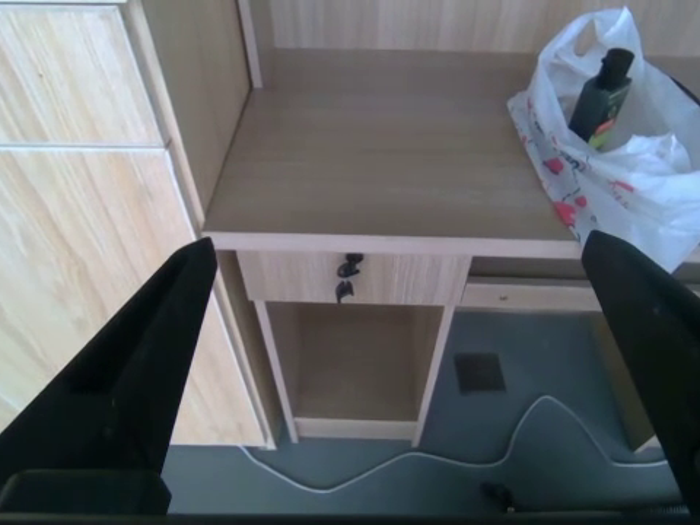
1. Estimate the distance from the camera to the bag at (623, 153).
It's about 0.467 meters away.
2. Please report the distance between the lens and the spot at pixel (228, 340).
Its depth is about 0.686 meters.
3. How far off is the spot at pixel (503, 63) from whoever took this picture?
Depth: 0.790 meters.
